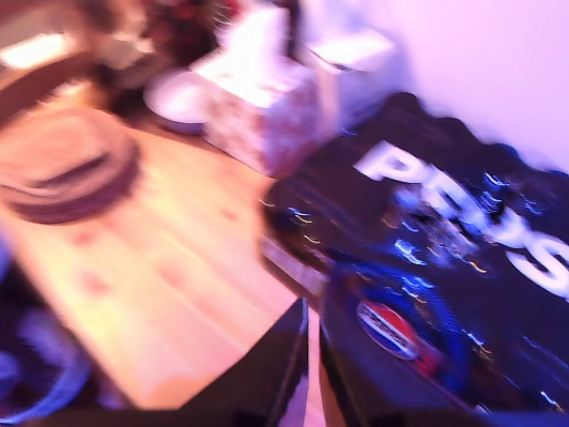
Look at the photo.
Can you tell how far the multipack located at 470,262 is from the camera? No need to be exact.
Approximately 44 cm.
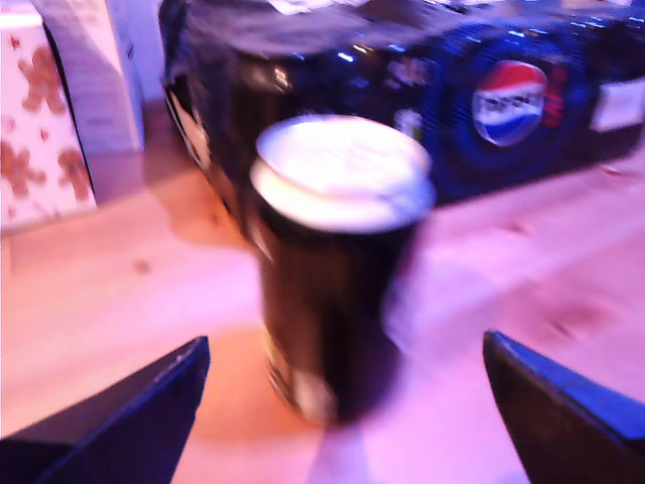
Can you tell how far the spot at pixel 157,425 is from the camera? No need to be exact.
Approximately 10 cm.
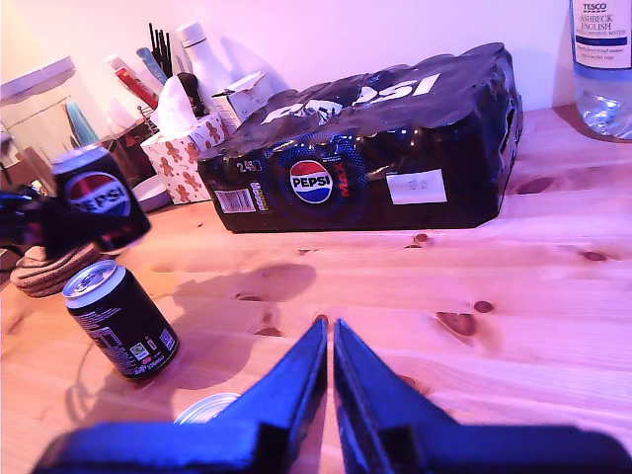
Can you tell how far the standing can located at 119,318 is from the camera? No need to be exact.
Approximately 42 cm.
